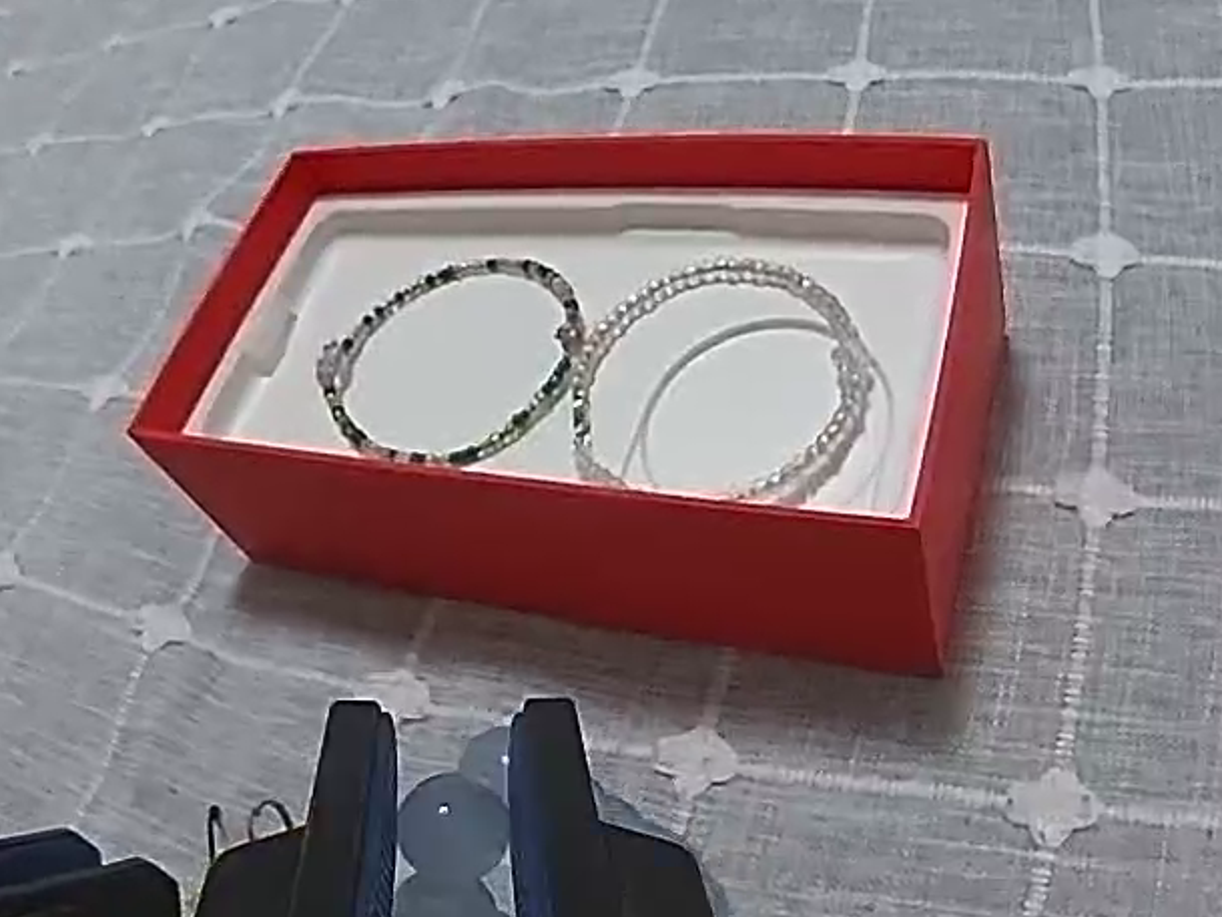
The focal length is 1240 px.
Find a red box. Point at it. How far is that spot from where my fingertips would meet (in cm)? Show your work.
Where the fingertips would meet: at (468, 764), depth ≈ 12.9 cm
Red box: at (845, 586), depth ≈ 21.8 cm
Forward = object depth - fingertip depth = 21.8 - 12.9 = 8.9 cm
Right of the fingertips ≈ 7.0 cm
Down from the fingertips ≈ -0.7 cm
Distance = √(forward² + right² + down²) = √(8.9² + 7.0² + (-0.7)²) = 11.3 cm
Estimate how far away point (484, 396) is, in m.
0.276
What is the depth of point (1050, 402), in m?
0.262
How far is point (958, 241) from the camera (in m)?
0.225
